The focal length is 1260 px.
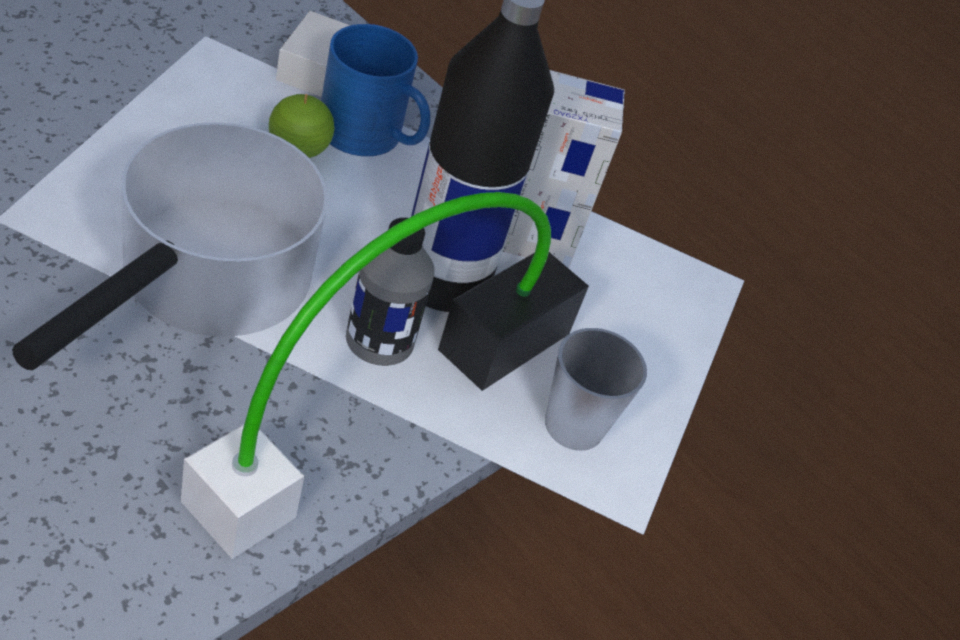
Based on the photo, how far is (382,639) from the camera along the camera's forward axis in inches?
71.21

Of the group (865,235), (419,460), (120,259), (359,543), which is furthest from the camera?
(865,235)

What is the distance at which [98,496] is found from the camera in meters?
0.946

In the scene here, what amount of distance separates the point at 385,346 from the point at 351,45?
1.167 feet

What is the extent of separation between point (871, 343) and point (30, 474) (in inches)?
73.81

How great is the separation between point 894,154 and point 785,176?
0.332m

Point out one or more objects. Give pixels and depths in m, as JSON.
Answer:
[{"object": "mug", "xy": [370, 98], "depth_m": 1.215}, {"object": "bottle", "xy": [483, 145], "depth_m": 1.008}]

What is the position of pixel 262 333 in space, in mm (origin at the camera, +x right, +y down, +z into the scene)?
(-187, 12, 1086)

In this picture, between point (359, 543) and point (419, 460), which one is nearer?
point (359, 543)

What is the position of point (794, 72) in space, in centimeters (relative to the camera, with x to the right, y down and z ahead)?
(76.2, -59.9, 305.4)

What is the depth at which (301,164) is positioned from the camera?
1113mm

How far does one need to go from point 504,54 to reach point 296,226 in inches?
11.45

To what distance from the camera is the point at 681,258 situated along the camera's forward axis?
1.272 metres

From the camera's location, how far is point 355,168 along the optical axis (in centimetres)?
125.4

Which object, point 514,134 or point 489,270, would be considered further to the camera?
point 489,270

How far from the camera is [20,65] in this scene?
1248mm

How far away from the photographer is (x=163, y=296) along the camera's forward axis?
1.047 m

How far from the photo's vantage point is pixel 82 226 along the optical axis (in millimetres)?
1123
